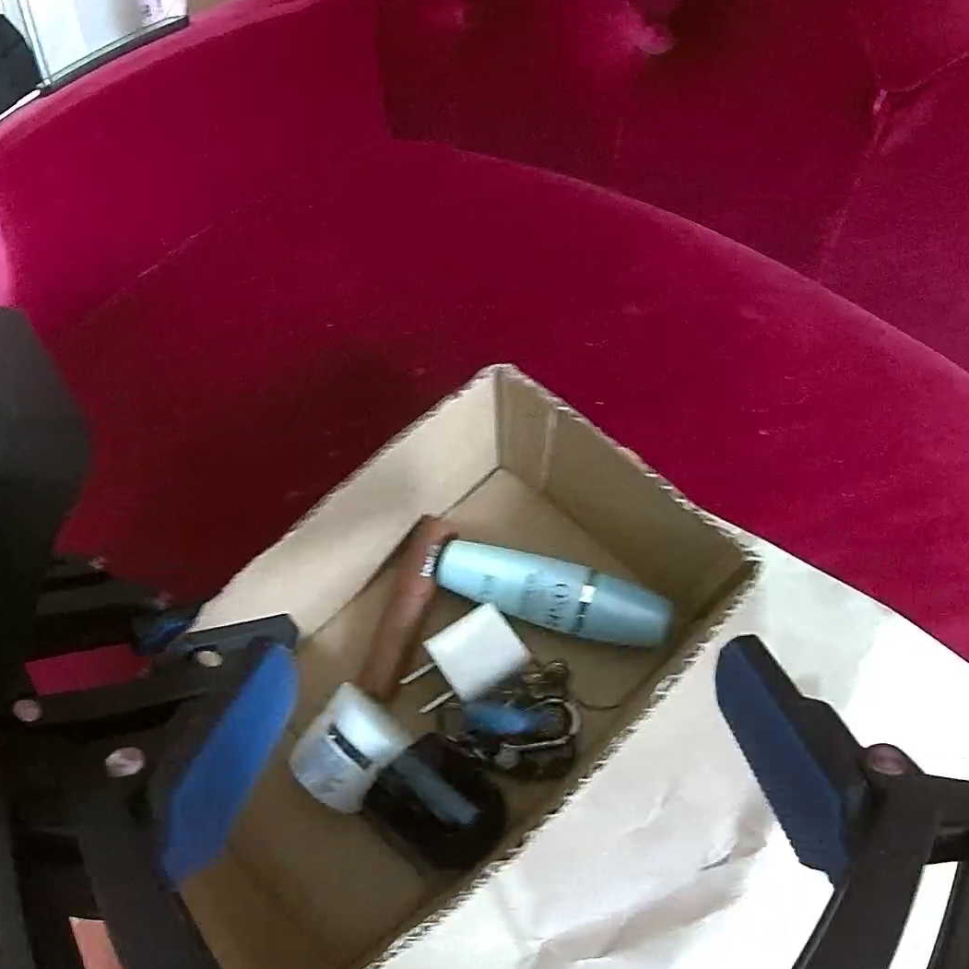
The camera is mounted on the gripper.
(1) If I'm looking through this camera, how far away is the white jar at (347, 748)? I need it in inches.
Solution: 6.6 in
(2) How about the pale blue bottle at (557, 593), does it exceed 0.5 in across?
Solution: yes
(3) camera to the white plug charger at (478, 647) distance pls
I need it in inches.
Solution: 7.6 in
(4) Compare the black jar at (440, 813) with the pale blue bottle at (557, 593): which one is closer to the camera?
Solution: the black jar
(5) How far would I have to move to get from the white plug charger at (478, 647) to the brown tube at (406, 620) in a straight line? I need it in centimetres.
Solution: 3.3 cm
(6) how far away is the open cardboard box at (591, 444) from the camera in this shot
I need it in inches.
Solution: 7.6 in
